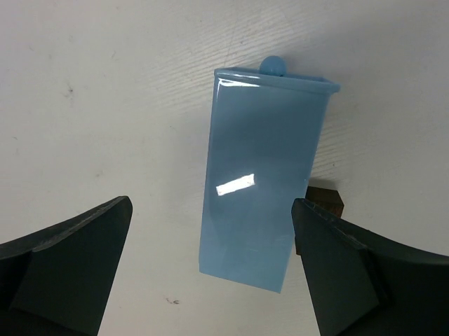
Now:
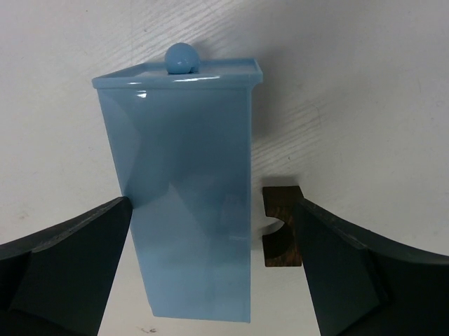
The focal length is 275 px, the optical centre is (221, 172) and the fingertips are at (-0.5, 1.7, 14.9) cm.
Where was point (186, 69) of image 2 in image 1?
[277, 75]
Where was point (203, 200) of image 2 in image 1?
[269, 184]
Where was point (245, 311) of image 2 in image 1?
[279, 283]
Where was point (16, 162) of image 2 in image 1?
[108, 128]
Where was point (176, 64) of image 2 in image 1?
[269, 69]
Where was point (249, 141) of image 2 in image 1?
[317, 141]
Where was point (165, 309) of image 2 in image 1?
[209, 265]
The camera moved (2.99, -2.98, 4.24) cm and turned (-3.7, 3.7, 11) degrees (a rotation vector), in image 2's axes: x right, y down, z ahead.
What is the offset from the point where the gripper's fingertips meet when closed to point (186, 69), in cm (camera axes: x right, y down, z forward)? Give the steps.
Same point in image 1: (277, 75)
Lens distortion: small
Without the rotation = (277, 75) rotated by (3.7, -3.7, -11) degrees = (239, 48)
Shift in x = 239 − 186 = 53 px
Pixels from centre = 239 − 221 = 18 px
Depth = (focal length × move right − pixels from centre × move ahead) / shift = (275 × 2.99 − 18 × 4.24) / 53 = (822.25 − 76.32) / 53 = 745.93 / 53 = 14.1 cm
Right of the camera = (x − centre x) × depth / focal length = (186 − 221) × 14.1 / 275 = -1.8 cm
Down from the camera = (y − centre y) × depth / focal length = (69 − 172) × 14.1 / 275 = -5.3 cm
Offset = (right, down, depth) − fingertips = (-1.8, -5.3, 14.1) − (-0.5, 1.7, 14.9) = (-1.3, -7.0, -0.8) cm
Would closing now pinch that exact spot? no
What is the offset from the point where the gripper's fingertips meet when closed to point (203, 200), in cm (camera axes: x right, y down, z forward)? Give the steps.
Same point in image 1: (269, 184)
Lens distortion: small
Without the rotation = (269, 184) rotated by (3.7, -3.7, -11) degrees = (251, 159)
Shift in x = 251 − 203 = 48 px
Pixels from centre = 251 − 221 = 30 px
Depth = (focal length × move right − pixels from centre × move ahead) / shift = (275 × 2.99 − 30 × 4.24) / 48 = (822.25 − 127.2) / 48 = 695.05 / 48 = 14.5 cm
Right of the camera = (x − centre x) × depth / focal length = (203 − 221) × 14.5 / 275 = -0.9 cm
Down from the camera = (y − centre y) × depth / focal length = (200 − 172) × 14.5 / 275 = 1.5 cm
Offset = (right, down, depth) − fingertips = (-0.9, 1.5, 14.5) − (-0.5, 1.7, 14.9) = (-0.4, -0.2, -0.4) cm
Would closing now pinch that exact spot? yes
